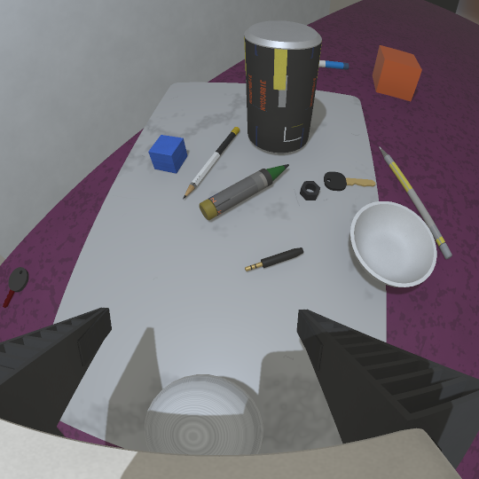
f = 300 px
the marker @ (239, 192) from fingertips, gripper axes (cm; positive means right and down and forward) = [2.6, -6.6, 11.4]
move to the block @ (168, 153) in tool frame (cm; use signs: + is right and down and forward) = [-4.0, -10.2, 13.8]
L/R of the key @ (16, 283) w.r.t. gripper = left
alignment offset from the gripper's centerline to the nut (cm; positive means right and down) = [8.8, -6.4]
